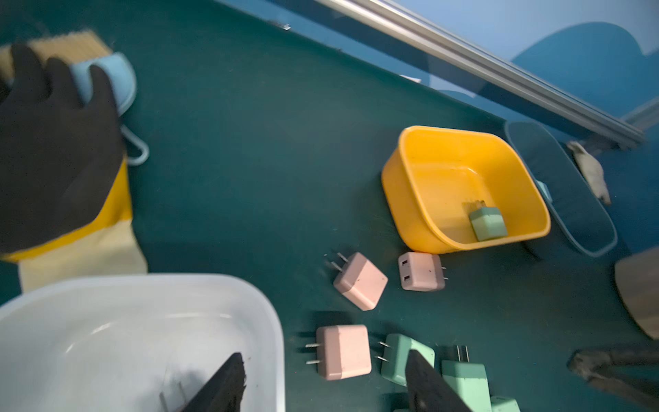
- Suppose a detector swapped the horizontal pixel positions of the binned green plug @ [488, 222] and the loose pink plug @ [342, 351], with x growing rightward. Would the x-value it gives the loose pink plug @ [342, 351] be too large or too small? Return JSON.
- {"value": "too large"}
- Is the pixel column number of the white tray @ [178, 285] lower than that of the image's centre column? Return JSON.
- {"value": "yes"}
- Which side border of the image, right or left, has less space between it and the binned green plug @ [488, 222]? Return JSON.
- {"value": "right"}
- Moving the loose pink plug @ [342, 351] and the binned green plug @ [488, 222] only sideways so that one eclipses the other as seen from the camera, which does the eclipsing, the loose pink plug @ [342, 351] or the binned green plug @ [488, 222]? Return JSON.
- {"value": "the loose pink plug"}
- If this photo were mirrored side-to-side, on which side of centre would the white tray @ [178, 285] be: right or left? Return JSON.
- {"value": "right"}
